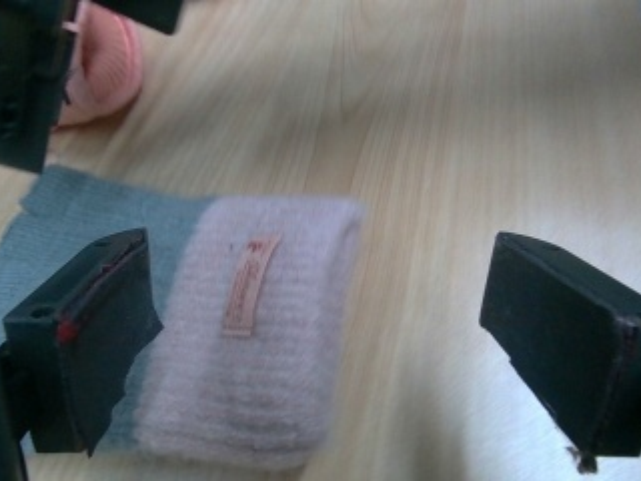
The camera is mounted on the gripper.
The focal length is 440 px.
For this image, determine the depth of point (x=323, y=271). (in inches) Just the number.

5.7

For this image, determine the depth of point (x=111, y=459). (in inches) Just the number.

5.3

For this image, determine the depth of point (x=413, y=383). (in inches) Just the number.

5.4

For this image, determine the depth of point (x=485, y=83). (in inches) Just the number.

8.3

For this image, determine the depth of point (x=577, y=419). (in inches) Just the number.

3.0

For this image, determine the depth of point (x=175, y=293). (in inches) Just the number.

5.9

